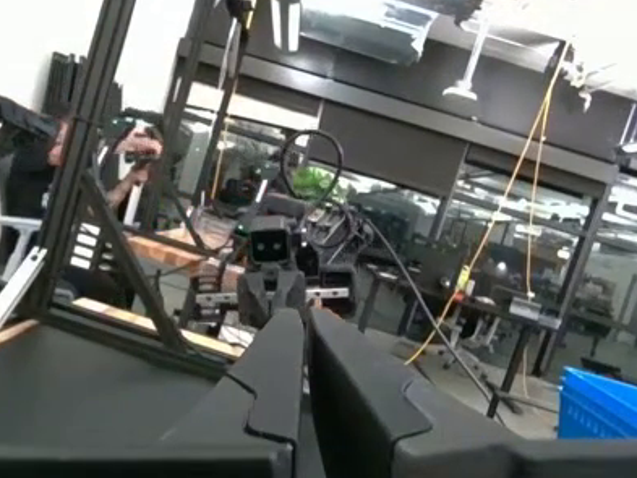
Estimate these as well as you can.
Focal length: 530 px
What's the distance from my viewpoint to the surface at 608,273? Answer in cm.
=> 446.6 centimeters.
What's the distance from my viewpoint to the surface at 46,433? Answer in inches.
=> 18.2 inches.
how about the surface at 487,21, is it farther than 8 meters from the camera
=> No.
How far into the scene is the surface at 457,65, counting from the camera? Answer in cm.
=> 438.7 centimeters.
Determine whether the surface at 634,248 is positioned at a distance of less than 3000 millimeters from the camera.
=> No.
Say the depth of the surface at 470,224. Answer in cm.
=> 439.8 centimeters.
